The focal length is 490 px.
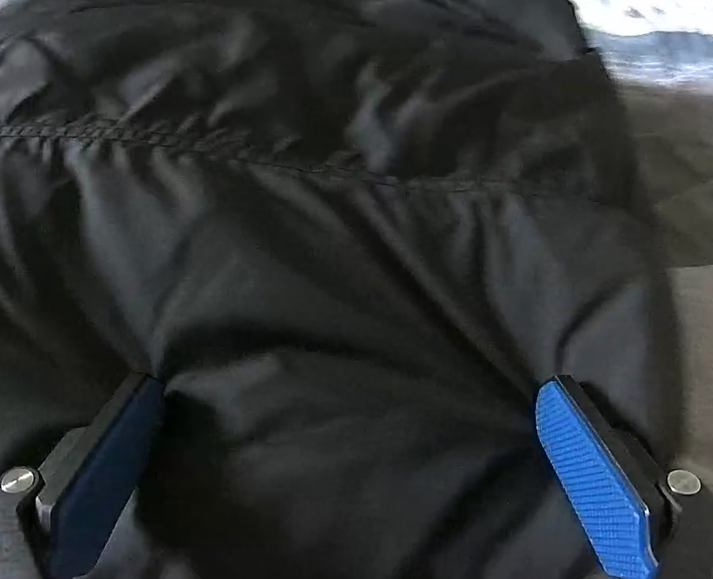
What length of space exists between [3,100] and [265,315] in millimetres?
117

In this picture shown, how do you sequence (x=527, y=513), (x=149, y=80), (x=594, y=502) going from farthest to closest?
(x=149, y=80), (x=527, y=513), (x=594, y=502)

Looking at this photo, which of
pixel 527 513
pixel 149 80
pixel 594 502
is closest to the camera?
pixel 594 502

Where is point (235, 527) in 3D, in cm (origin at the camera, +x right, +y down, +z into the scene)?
(-2.6, 5.3, 9.6)

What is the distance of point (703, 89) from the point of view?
0.26 m

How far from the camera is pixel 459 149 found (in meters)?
0.13

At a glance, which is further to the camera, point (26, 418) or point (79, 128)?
point (79, 128)

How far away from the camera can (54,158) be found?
0.383 feet

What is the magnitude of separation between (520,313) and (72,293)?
11.3 centimetres

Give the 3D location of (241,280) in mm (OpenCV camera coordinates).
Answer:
(-26, -2, 110)

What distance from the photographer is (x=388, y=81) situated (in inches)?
5.62

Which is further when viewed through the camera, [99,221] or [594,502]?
[99,221]

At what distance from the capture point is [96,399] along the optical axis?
102mm

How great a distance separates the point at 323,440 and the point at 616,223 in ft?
0.32

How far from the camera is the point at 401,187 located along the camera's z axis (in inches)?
4.95

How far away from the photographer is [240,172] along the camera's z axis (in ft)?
0.40

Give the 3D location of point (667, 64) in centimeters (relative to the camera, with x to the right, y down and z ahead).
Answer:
(23.4, -16.1, 28.1)

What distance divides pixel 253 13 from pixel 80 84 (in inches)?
2.57

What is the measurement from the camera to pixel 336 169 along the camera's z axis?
12.6 centimetres

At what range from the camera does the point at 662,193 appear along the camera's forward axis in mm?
210

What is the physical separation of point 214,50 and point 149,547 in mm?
142

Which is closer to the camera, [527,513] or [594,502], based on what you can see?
[594,502]

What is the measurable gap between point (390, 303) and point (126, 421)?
0.07 m
